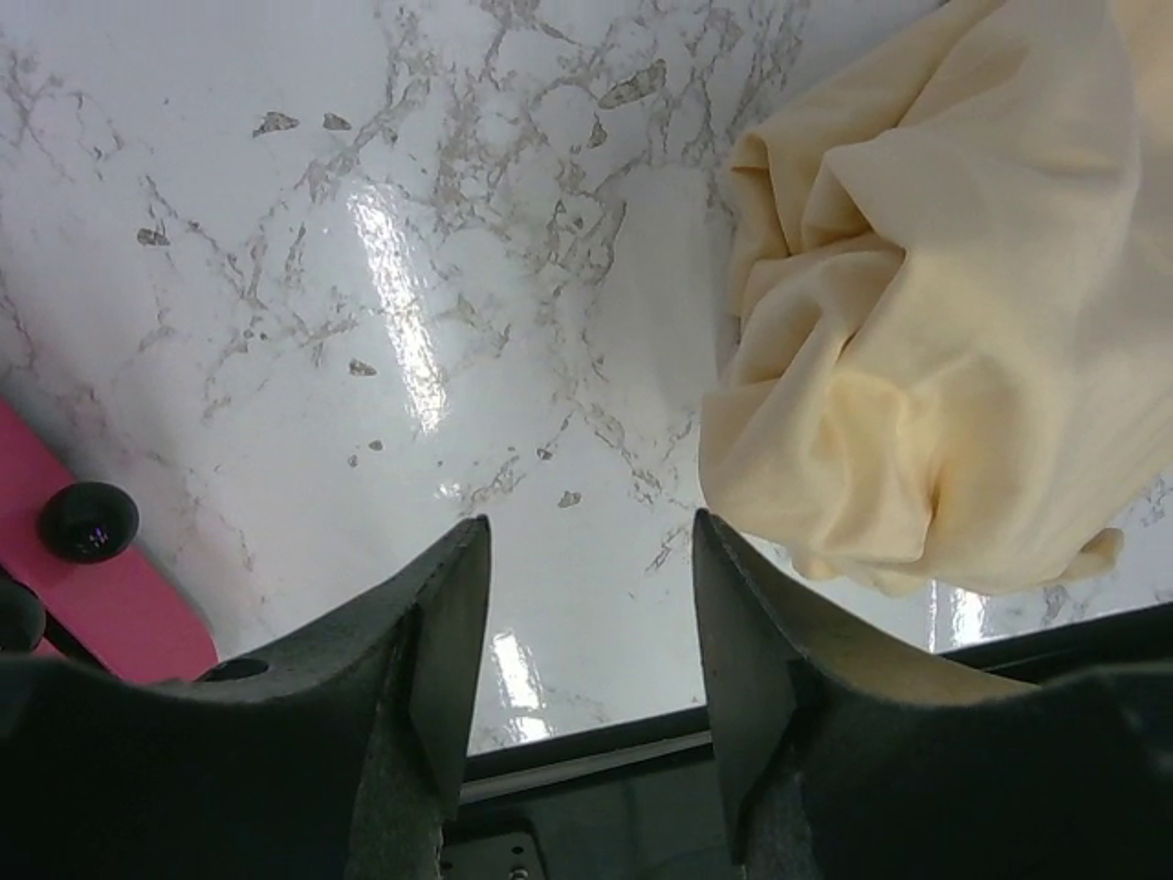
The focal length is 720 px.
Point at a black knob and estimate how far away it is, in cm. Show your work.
Position in the image: (87, 523)
Edge pixels: (88, 483), (88, 563)
Size in the image = 563 − 483 = 80 px
Physical size ≈ 2.9 cm
Depth = focal length × physical size / size in the image = 720 × 2.9 / 80 = 26.1 cm
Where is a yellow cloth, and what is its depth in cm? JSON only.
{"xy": [942, 404], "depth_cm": 19.9}
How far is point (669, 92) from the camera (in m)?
0.26
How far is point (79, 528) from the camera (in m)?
0.26
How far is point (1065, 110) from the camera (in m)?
0.19
